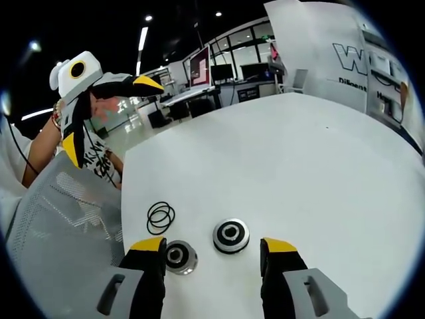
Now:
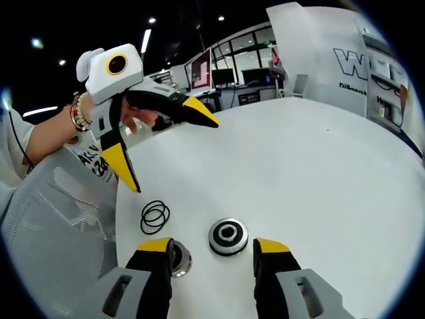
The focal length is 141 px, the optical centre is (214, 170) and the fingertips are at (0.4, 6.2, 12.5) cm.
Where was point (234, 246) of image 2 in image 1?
[236, 244]
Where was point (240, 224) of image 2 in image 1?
[241, 224]
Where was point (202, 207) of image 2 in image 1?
[205, 207]
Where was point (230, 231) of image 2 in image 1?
[233, 231]
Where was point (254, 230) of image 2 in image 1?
[255, 229]
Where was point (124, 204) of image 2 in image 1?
[129, 205]
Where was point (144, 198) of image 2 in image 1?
[149, 199]
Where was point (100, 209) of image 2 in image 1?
[103, 208]
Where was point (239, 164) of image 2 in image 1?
[239, 163]
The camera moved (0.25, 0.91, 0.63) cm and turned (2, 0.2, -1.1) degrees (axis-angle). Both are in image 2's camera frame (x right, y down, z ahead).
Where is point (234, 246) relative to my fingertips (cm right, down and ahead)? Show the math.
Same point in image 1: (236, 244)
Lens distortion: too large to triangulate
Depth ≈ 12.2 cm
Right of the camera ≈ 1.9 cm
Down from the camera ≈ 7.3 cm
From the fingertips = (right, down, depth) − fingertips = (1.9, 7.3, 12.2) − (0.4, 6.2, 12.5) = (1.5, 1.1, -0.3) cm
Between the fingers? maybe
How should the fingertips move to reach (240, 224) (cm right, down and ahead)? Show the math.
Same point in image 1: (241, 224)
Lens distortion: small
Without the rotation = (241, 224) rotated by (-2, -0.2, 1.1) degrees = (240, 230)
Parallax in y = 230 − 224 = 6 px, too small to triangulate
Depth ≈ 14.0 cm
Right of the camera ≈ 2.8 cm
Down from the camera ≈ 5.8 cm
From the fingertips = (right, down, depth) − fingertips = (2.8, 5.8, 14.0) − (0.4, 6.2, 12.5) = (2.4, -0.4, 1.5) cm
Between the fingers? maybe
